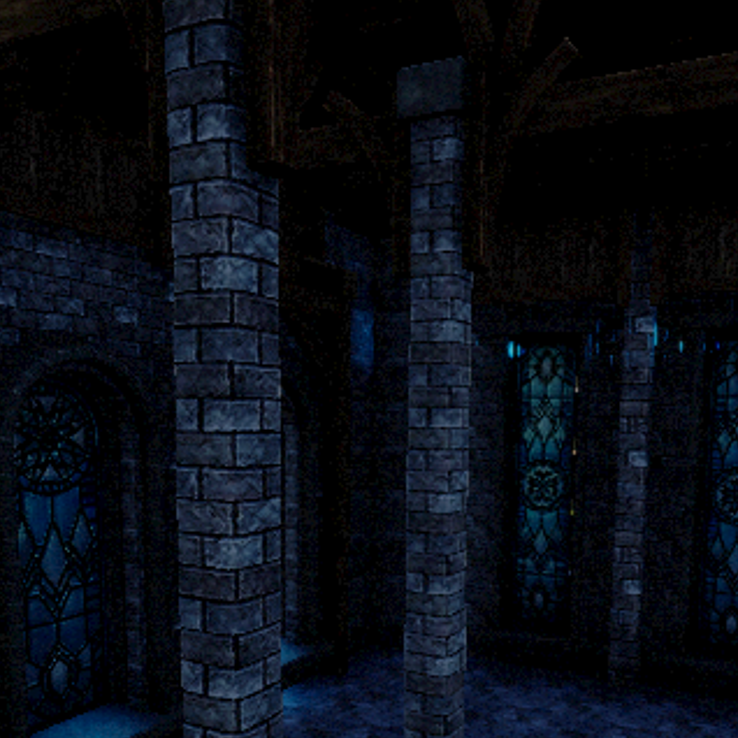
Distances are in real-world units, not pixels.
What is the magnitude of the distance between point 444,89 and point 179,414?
4180 millimetres

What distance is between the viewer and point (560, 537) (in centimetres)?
1162

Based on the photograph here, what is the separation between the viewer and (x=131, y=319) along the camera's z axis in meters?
8.71

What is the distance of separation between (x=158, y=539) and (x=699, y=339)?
25.4 feet

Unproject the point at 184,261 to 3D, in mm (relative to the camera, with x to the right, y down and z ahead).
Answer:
(-1052, -581, 4683)

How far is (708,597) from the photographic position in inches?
408

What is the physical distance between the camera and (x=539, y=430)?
12.0m

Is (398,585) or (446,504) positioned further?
(398,585)

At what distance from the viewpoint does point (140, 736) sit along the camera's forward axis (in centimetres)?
784

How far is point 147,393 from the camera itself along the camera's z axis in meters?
8.82

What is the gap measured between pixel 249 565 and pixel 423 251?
12.6 ft

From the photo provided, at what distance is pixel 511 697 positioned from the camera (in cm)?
1012

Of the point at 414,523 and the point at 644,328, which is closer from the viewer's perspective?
the point at 414,523

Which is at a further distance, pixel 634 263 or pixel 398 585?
pixel 398 585

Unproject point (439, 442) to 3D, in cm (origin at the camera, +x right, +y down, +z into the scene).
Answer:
(70, 73, 708)

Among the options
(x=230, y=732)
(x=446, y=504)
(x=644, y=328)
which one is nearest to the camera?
(x=230, y=732)

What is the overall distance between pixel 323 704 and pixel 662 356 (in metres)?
7.09

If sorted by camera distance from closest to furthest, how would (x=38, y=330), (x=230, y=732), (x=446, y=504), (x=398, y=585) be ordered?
(x=230, y=732), (x=446, y=504), (x=38, y=330), (x=398, y=585)

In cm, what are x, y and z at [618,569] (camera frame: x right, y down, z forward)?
(380, 304, 1061)

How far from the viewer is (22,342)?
7571mm

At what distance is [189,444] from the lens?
4.59 meters

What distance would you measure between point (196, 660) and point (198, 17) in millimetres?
3700

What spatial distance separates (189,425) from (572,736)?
7.04m
